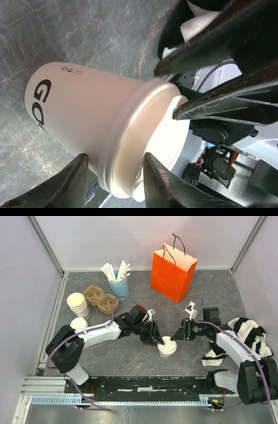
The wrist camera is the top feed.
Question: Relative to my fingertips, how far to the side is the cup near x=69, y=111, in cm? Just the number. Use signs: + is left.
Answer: +3.0

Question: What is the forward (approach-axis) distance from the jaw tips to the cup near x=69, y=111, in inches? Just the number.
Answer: 1.1

